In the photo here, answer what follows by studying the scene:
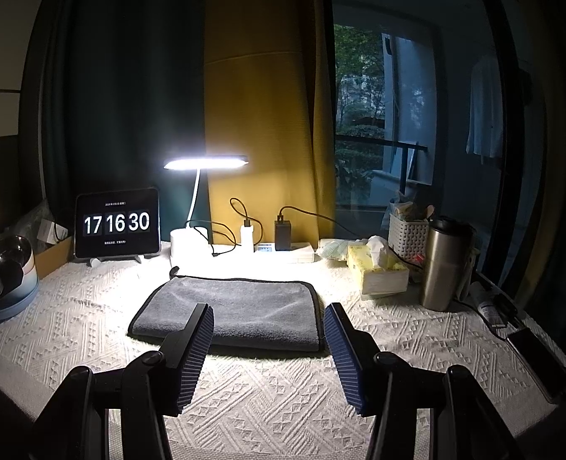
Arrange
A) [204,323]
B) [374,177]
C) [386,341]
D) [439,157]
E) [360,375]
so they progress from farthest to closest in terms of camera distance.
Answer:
[374,177]
[439,157]
[386,341]
[204,323]
[360,375]

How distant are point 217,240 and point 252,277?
198mm

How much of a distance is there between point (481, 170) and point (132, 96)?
2175 mm

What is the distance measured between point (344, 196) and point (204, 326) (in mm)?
2819

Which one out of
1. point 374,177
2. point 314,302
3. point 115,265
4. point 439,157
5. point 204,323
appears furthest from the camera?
point 374,177

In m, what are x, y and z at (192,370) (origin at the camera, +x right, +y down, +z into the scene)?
(-0.032, 0.050, 0.079)

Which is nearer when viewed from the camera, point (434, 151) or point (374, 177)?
point (434, 151)

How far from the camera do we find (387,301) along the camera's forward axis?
17.73 inches

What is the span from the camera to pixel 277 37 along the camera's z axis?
466mm

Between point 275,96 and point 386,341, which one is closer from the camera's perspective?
point 386,341

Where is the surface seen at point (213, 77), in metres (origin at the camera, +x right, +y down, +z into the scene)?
(-0.160, -0.367, 0.522)

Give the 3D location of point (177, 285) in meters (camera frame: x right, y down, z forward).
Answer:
(-0.207, 0.108, 0.469)

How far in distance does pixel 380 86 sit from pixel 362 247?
2.391 m

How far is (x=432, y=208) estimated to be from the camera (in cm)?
57.0

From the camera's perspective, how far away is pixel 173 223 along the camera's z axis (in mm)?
657

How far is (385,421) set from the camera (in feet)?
0.161

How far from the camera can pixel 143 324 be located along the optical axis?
33.3 cm

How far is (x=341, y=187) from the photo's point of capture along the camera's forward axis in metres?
2.907

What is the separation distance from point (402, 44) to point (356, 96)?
865mm

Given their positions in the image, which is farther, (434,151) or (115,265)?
(434,151)

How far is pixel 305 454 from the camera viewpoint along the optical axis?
179 millimetres

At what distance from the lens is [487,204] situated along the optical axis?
59.14 inches

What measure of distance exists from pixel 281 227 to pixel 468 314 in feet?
1.490
